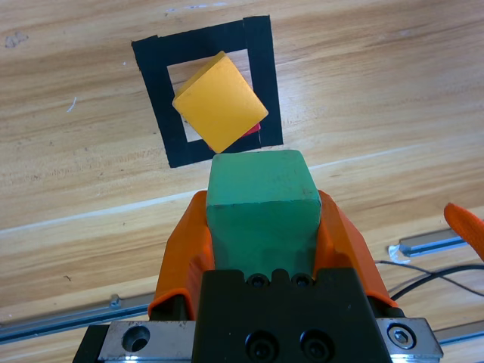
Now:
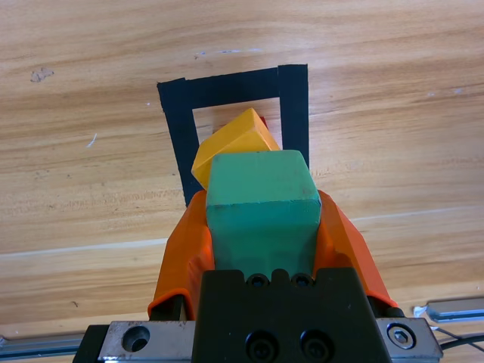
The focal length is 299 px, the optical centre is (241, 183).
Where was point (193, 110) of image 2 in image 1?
[168, 67]
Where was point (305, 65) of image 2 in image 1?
[268, 16]
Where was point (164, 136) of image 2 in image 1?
[142, 95]
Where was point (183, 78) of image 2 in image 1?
[155, 35]
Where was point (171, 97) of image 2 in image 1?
[146, 55]
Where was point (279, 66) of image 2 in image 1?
[244, 18]
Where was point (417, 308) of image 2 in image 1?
[391, 247]
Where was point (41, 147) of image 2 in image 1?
[21, 115]
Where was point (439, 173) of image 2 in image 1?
[397, 113]
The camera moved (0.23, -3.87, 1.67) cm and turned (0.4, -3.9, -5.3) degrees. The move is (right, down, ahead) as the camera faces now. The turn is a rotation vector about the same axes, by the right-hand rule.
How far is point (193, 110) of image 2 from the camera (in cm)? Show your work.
In image 1: (168, 67)
Lens distortion: small
Corrected for the turn = (168, 67) rotated by (-0.4, 3.9, 5.3) degrees = (200, 66)
Shift in y = 66 - 110 = -44 px
Pixels from centre = 66 - 183 = -117 px
Depth = (focal length × move down - pixels from centre × move ahead) / shift = (299 × (-3.87) - (-117) × 1.67) / (-44) = (-1157.13 - (-195.39)) / (-44) = -961.74 / (-44) = 21.9 cm
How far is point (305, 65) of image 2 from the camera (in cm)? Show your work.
In image 1: (268, 16)
Lens distortion: small
Corrected for the turn = (268, 16) rotated by (-0.4, 3.9, 5.3) degrees = (304, 21)
Shift in y = 21 - 65 = -44 px
Pixels from centre = 21 - 183 = -162 px
Depth = (focal length × move down - pixels from centre × move ahead) / shift = (299 × (-3.87) - (-162) × 1.67) / (-44) = (-1157.13 - (-270.54)) / (-44) = -886.59 / (-44) = 20.1 cm
